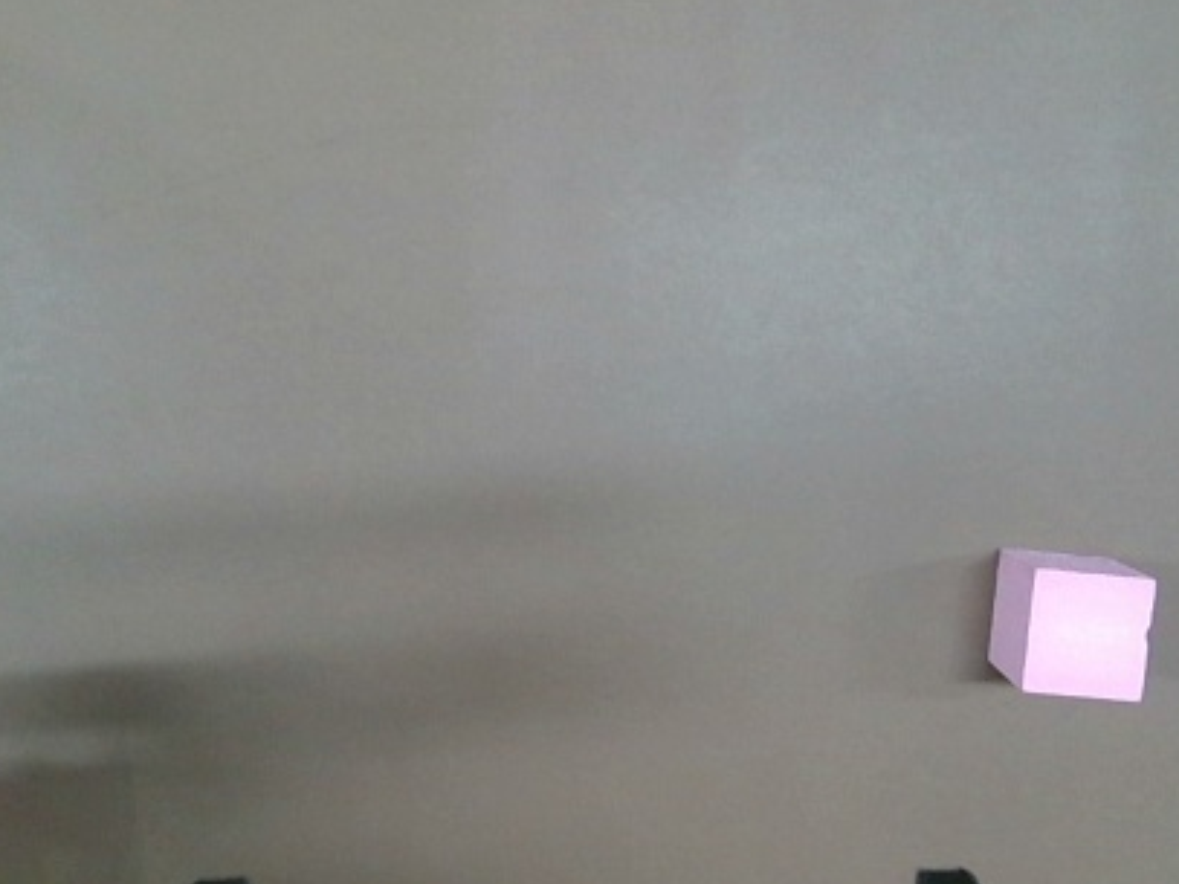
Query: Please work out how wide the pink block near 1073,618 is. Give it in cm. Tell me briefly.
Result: For the pink block near 1073,618, the width is 7.3 cm.
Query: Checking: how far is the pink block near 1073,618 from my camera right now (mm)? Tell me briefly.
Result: The pink block near 1073,618 is at a depth of 546 mm.
